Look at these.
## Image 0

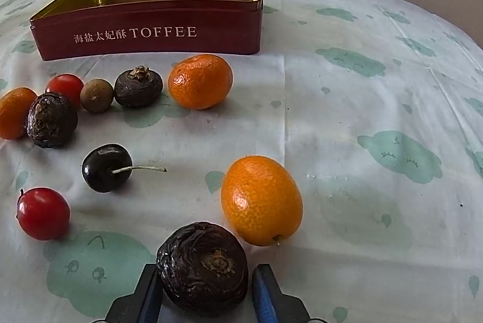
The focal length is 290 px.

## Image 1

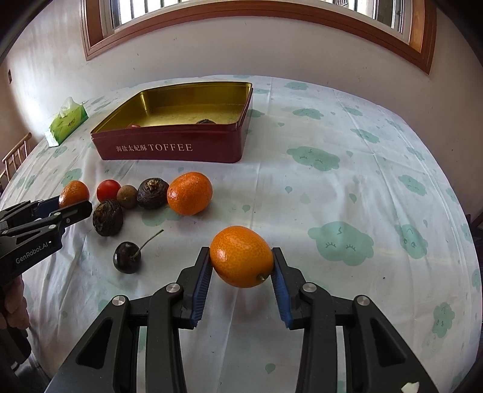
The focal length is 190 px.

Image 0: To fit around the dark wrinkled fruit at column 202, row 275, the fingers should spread 34 mm.
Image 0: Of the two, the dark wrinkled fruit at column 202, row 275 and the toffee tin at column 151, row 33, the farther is the toffee tin.
